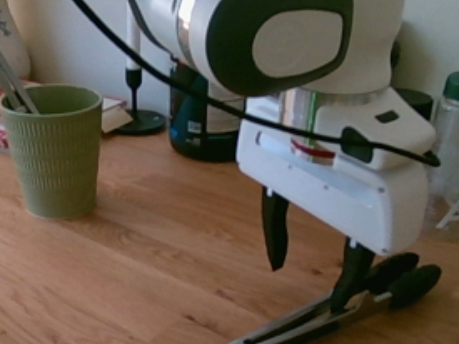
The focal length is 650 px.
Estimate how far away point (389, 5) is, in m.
0.471
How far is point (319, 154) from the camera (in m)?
0.546
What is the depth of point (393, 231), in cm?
51.5
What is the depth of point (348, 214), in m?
0.552
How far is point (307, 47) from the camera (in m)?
0.447
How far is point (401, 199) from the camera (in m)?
0.504
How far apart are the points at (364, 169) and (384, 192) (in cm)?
2.4
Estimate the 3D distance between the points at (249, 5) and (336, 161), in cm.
15.9
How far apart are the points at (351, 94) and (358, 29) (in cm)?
4.9
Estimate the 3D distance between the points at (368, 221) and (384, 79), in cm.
11.2
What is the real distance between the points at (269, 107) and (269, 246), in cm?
14.4
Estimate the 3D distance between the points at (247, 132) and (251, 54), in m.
0.194
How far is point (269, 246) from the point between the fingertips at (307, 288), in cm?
5.8
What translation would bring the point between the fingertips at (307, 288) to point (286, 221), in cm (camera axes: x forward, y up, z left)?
-0.5, 6.7, 2.3
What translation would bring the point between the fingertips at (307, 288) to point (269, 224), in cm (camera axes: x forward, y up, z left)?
0.0, 6.4, 3.9
